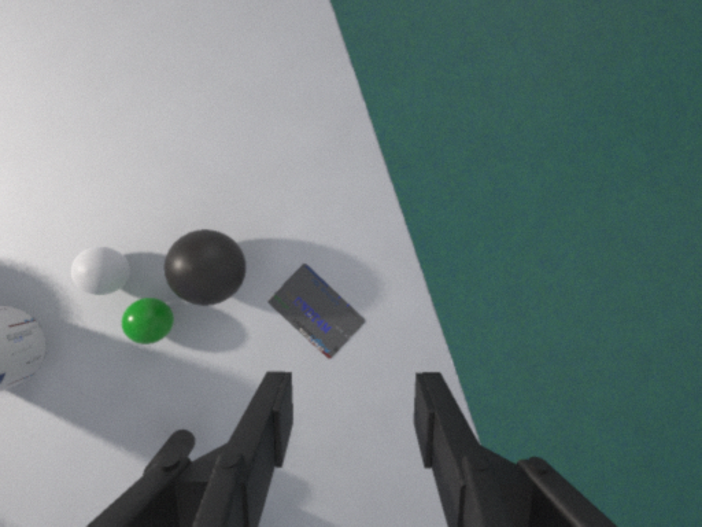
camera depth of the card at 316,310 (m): 0.364
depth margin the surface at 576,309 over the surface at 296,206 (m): 0.880
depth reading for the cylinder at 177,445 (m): 0.328
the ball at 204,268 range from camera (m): 0.289
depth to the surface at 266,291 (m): 0.359
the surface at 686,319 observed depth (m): 1.281
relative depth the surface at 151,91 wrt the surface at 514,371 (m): -0.880
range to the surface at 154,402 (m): 0.352
